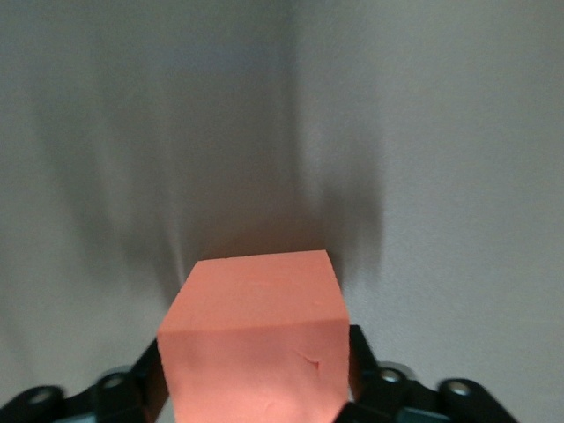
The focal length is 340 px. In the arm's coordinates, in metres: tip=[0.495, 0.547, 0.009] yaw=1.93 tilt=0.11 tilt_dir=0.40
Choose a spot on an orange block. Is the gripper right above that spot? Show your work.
Orange block: at (253, 334)
Where the gripper would land: (261, 337)
Error right in the image ≈ 0.001 m
Error up in the image ≈ 0.028 m
Image right, in the arm's axes = (cos(yaw), sin(yaw)) = (cos(1.93), sin(1.93)) = (-0.352, 0.936)
Image up, in the arm's axes = (-sin(yaw), cos(yaw)) = (-0.936, -0.352)
Move = error right × image right + error up × image up = 0.001 × (-0.352, 0.936) + 0.028 × (-0.936, -0.352) = (-0.027, -0.009) m
Target = tip + move = (0.495, 0.547) + (-0.027, -0.009) = (0.468, 0.538) m
Length of the move = √((-0.027)² + (-0.009)²) = 0.028 m
Lined up (within 0.02 m)? 0.028 ≥ 0.02, so no
